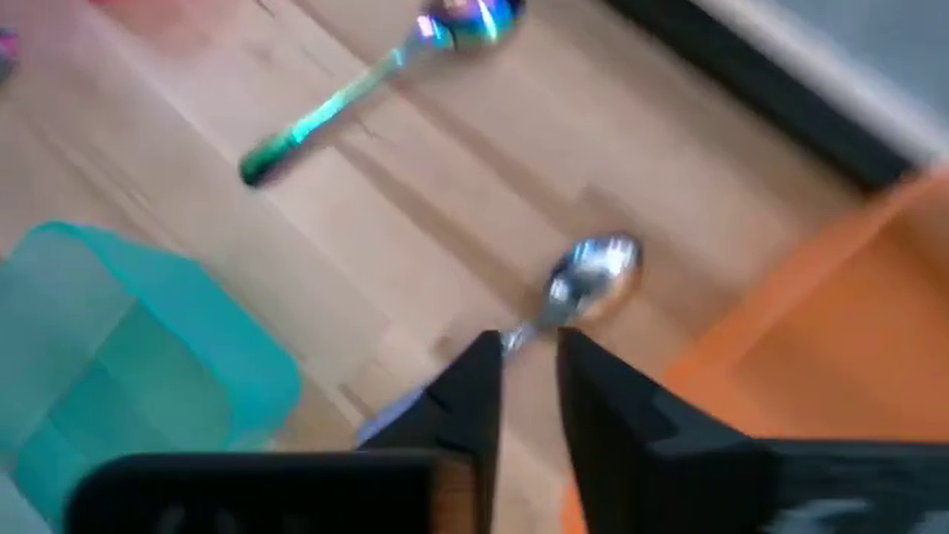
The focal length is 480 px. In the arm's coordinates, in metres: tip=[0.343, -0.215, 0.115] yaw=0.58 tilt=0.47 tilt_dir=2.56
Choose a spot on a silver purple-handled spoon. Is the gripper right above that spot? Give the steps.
Silver purple-handled spoon: pixel (595, 275)
Going straight down, the gripper lands at: (557, 322)
Gap right in the image ≈ 0.018 m
Gap up in the image ≈ 0.023 m
Image right, in the arm's axes = (cos(yaw), sin(yaw)) = (cos(0.58), sin(0.58)) = (0.836, 0.548)
Image up, in the arm's axes = (-sin(yaw), cos(yaw)) = (-0.548, 0.836)
Move = gap right × image right + gap up × image up = 0.018 × (0.836, 0.548) + 0.023 × (-0.548, 0.836) = (0.002, 0.029) m
New position = tip + move = (0.343, -0.215) + (0.002, 0.029) = (0.345, -0.186) m
Length of the move = √(0.002² + 0.029²) = 0.029 m
Lined up (within 0.02 m)? 0.029 ≥ 0.02, so no
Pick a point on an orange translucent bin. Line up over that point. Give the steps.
Orange translucent bin: pixel (819, 364)
Going straight down, the gripper lands at: (557, 322)
Gap right in the image ≈ 0.114 m
Gap up in the image ≈ -0.017 m
Image right, in the arm's axes = (cos(yaw), sin(yaw)) = (cos(0.58), sin(0.58)) = (0.836, 0.548)
Image up, in the arm's axes = (-sin(yaw), cos(yaw)) = (-0.548, 0.836)
Move = gap right × image right + gap up × image up = 0.114 × (0.836, 0.548) + (-0.017) × (-0.548, 0.836) = (0.105, 0.048) m
New position = tip + move = (0.343, -0.215) + (0.105, 0.048) = (0.448, -0.167) m
Length of the move = √(0.105² + 0.048²) = 0.115 m
Lined up before moving (within 0.02 m)? 0.115 ≥ 0.02, so no
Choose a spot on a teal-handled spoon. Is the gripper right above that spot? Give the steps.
Teal-handled spoon: pixel (460, 24)
Going straight down, the gripper lands at: (557, 322)
Gap right in the image ≈ -0.044 m
Gap up in the image ≈ 0.143 m
Image right, in the arm's axes = (cos(yaw), sin(yaw)) = (cos(0.58), sin(0.58)) = (0.836, 0.548)
Image up, in the arm's axes = (-sin(yaw), cos(yaw)) = (-0.548, 0.836)
Move = gap right × image right + gap up × image up = -0.044 × (0.836, 0.548) + 0.143 × (-0.548, 0.836) = (-0.115, 0.095) m
New position = tip + move = (0.343, -0.215) + (-0.115, 0.095) = (0.228, -0.120) m
Length of the move = √((-0.115)² + 0.095²) = 0.149 m
Lined up (within 0.02 m)? 0.149 ≥ 0.02, so no
